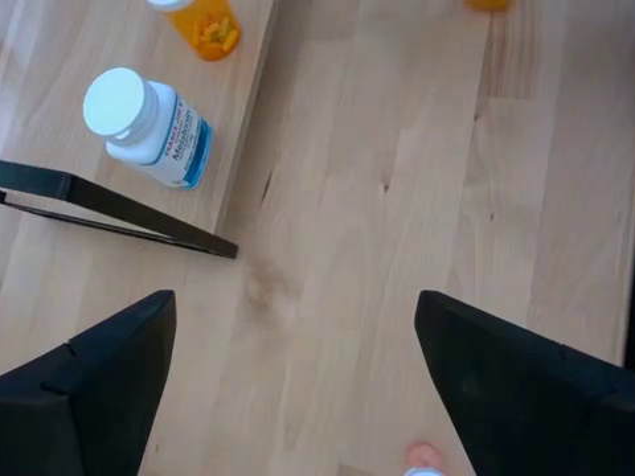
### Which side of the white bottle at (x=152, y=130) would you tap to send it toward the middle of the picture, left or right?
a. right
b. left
b. left

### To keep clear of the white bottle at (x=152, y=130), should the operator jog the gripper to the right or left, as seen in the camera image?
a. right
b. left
a. right

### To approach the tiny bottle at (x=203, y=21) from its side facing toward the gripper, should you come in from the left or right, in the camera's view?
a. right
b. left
a. right

